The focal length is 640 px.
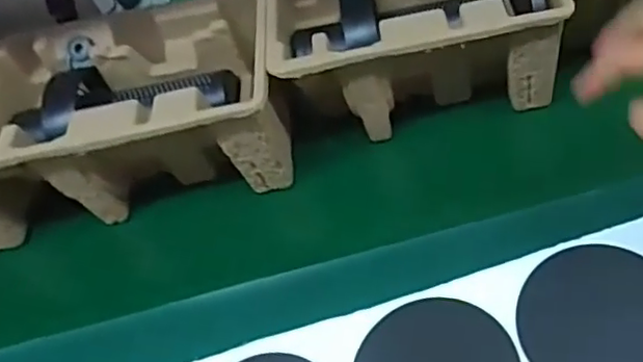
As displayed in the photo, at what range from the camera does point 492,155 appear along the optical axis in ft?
1.815

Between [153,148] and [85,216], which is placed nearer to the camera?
[153,148]

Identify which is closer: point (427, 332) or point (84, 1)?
point (427, 332)

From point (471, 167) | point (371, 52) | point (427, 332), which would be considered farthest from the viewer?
point (471, 167)

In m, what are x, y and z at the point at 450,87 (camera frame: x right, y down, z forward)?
(0.111, -0.080, 0.535)

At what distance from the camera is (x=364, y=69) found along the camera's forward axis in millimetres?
470

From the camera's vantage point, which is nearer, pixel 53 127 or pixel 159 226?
pixel 53 127

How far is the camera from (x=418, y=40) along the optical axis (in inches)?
17.56

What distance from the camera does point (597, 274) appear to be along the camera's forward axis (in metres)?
0.363

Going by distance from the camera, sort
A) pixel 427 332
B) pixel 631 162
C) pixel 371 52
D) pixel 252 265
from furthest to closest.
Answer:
1. pixel 252 265
2. pixel 631 162
3. pixel 371 52
4. pixel 427 332

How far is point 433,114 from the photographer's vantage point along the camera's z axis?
56.2cm

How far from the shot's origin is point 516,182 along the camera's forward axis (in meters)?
0.549

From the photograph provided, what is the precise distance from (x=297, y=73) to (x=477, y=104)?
0.176 metres

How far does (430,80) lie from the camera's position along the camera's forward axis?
21.11 inches

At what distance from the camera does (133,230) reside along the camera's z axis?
1.966ft

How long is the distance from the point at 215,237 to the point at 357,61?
0.246 m

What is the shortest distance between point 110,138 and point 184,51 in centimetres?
12.3

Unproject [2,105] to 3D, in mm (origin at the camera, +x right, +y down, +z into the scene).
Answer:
(-244, -60, 547)

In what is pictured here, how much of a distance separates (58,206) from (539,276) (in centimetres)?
38.9

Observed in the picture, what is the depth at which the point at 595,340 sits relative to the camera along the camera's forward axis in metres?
0.342

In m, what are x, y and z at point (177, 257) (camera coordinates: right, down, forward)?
(-0.128, 0.069, 0.621)

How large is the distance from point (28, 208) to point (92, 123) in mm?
129

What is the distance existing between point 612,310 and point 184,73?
373 millimetres
